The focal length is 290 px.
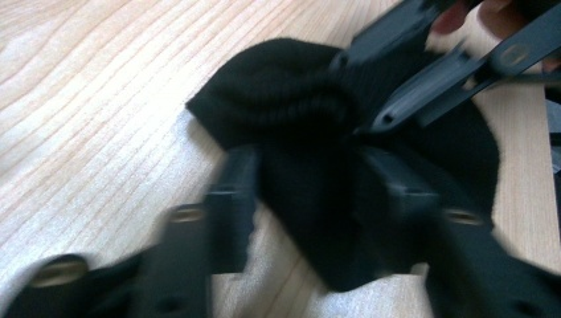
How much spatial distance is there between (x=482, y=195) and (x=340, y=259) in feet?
0.18

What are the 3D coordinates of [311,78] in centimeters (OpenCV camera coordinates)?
(1.0, -2.5, 9.0)

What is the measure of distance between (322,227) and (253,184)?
3.0 cm

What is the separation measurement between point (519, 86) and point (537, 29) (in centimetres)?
15.3

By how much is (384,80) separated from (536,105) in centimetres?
18.4

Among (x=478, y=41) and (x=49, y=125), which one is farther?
(x=478, y=41)

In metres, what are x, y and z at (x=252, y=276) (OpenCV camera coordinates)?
(-0.010, 0.039, 0.096)

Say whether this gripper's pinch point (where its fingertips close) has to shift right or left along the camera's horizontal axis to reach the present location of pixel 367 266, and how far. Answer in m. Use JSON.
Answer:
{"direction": "right", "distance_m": 0.019}

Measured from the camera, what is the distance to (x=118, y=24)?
5.20 inches

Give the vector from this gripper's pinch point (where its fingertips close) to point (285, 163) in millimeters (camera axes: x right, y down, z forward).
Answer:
(-8, -6, -16)

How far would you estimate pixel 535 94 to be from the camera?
0.660ft

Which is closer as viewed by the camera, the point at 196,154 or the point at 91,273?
the point at 91,273

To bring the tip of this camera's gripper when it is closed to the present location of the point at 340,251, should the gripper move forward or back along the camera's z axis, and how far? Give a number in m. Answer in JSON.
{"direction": "back", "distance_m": 0.020}

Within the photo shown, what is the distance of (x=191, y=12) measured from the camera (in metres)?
0.15

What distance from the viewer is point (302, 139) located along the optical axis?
0.323 ft

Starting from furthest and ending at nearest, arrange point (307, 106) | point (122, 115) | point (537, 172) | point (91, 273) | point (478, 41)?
point (478, 41)
point (537, 172)
point (122, 115)
point (307, 106)
point (91, 273)

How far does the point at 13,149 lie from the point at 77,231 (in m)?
0.04

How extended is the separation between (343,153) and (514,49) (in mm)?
58

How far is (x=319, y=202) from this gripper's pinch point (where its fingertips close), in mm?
20

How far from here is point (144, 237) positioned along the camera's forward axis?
0.09 metres

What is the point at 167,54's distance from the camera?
13.1cm

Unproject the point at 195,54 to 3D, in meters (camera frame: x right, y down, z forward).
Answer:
(-0.040, -0.049, 0.136)

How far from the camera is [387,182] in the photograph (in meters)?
0.07

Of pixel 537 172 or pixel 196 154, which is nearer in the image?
pixel 196 154

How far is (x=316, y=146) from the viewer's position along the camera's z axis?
0.10 m

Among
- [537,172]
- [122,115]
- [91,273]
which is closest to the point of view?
[91,273]

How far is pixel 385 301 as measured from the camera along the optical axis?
104 mm
